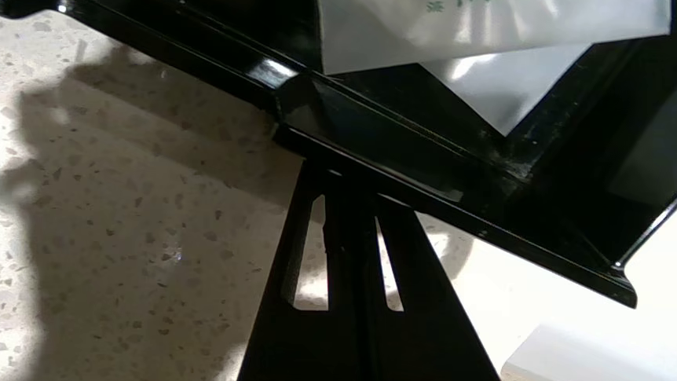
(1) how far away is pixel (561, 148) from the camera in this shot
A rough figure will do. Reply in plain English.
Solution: Approximately 5 inches.
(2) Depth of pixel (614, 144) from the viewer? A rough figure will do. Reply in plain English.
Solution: Its depth is about 5 inches.
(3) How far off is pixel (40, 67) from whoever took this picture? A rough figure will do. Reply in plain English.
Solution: Depth: 5 inches.
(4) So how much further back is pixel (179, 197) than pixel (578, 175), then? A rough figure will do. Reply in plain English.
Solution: Pixel (179, 197) is farther by 1 inch.
